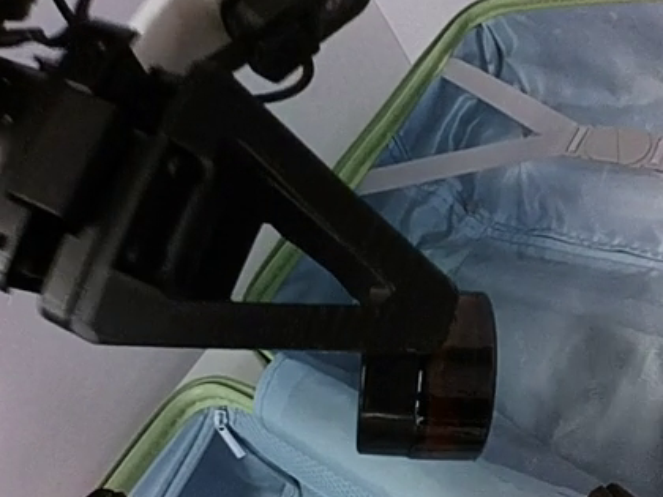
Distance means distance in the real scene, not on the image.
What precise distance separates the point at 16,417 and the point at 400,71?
617mm

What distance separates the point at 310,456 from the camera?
285 millimetres

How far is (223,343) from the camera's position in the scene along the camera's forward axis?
4.38 inches

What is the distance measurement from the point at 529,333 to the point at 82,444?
0.478 m

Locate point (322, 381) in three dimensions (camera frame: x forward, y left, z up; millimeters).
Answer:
(307, 5, -76)

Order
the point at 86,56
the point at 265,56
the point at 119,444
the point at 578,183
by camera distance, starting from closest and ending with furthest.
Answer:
the point at 86,56 → the point at 265,56 → the point at 578,183 → the point at 119,444

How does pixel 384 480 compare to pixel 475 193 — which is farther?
pixel 475 193

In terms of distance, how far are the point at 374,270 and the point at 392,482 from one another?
0.540ft

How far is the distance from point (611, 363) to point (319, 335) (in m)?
0.274

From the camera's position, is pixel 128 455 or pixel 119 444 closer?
pixel 128 455

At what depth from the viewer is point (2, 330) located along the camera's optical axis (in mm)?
459

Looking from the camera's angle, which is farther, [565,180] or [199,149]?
[565,180]

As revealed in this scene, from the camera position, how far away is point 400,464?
24.6cm

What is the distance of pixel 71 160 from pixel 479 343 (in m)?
0.101

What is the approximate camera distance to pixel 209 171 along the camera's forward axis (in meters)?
0.116

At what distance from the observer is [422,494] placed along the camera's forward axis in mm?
229

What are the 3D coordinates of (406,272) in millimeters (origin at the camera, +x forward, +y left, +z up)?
(120, -17, -5)

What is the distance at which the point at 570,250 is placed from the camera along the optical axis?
0.394 m

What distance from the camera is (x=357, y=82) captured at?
64.9 centimetres

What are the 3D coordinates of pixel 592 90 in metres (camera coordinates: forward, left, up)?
(0.475, -0.255, 0.156)

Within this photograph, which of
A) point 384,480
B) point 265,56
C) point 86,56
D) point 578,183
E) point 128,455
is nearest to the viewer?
point 86,56

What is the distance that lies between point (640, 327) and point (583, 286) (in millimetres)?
57

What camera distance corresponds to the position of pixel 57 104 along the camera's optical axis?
10.6 centimetres
